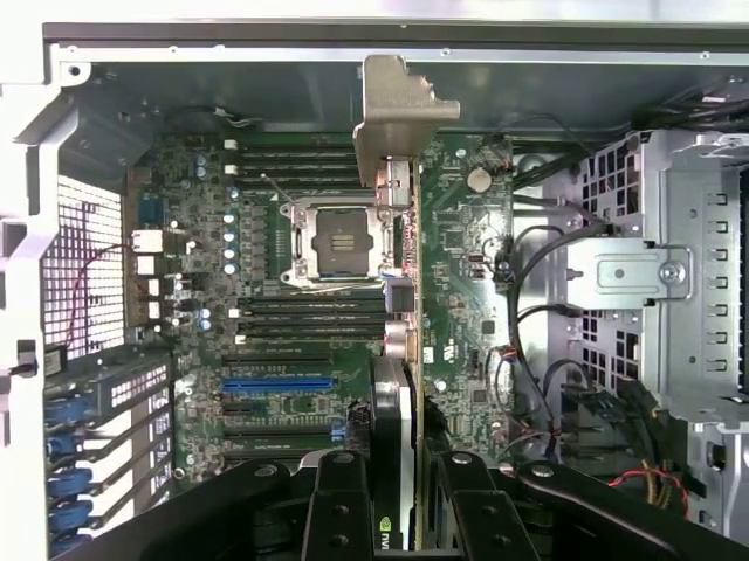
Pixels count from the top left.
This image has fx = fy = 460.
Can you estimate how wide the CPU socket actually is? Report lengths in cm. Leave out the unit.
8.3
What is the depth value of the CPU socket? Report lengths in cm. Leave out the unit.
38.0
